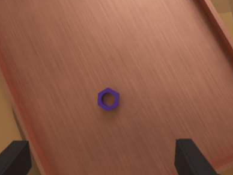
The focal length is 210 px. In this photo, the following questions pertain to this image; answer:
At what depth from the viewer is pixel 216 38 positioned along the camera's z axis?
192mm

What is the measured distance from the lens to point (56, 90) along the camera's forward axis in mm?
211

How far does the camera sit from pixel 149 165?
197mm

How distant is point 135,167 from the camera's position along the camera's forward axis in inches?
7.80

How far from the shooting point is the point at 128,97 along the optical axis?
0.661ft

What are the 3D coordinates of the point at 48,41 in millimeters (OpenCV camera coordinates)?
(-70, -47, 214)

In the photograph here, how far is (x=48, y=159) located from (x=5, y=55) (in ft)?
0.38

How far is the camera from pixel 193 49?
195 mm

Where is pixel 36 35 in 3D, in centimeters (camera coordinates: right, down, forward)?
(-8.3, -5.4, 21.6)

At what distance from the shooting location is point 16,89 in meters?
0.21

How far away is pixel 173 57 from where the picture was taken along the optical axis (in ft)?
0.65

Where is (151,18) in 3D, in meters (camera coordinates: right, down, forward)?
(0.035, -0.068, 0.201)

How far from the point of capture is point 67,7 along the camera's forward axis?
8.39 inches
